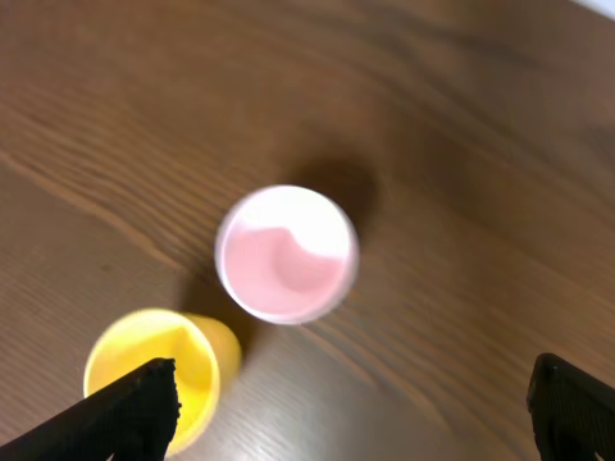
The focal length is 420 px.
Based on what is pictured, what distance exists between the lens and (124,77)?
36.2 centimetres

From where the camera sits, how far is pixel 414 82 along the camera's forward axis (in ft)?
1.085

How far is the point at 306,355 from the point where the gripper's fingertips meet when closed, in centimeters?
22.5

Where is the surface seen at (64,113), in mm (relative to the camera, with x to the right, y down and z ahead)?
(-201, -98, 363)

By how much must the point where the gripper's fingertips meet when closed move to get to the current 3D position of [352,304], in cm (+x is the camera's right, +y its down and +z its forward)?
(2.7, 2.2, 21.8)

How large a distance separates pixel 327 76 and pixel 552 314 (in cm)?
25.6

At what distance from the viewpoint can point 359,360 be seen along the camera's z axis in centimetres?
30.7

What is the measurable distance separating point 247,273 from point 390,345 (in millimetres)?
125

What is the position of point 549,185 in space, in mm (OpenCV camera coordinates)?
(188, -35, 307)

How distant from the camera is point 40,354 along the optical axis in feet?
1.099

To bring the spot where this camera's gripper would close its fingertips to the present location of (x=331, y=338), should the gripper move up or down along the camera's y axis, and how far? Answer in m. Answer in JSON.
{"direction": "down", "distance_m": 0.047}

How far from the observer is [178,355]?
322 millimetres

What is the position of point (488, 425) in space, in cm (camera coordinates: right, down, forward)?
(13.2, 14.2, 29.0)

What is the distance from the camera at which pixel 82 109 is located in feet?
1.186

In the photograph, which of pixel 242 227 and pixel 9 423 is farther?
pixel 9 423

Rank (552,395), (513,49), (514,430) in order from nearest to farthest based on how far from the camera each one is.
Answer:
(552,395) < (514,430) < (513,49)

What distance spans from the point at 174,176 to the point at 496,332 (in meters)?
0.278

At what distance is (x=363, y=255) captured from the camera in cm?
31.7

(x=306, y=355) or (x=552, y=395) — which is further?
(x=306, y=355)

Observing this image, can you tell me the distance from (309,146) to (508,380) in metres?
0.233

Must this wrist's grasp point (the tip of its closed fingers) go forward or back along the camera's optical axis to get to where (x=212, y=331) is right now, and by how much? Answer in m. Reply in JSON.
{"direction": "forward", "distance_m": 0.181}

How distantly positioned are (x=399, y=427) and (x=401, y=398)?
0.020 meters

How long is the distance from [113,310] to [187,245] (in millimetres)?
75

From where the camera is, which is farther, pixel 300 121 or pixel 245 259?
pixel 300 121

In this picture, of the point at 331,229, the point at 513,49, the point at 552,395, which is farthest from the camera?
the point at 513,49

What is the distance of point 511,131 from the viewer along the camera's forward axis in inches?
12.43

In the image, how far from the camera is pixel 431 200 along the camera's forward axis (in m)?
0.316
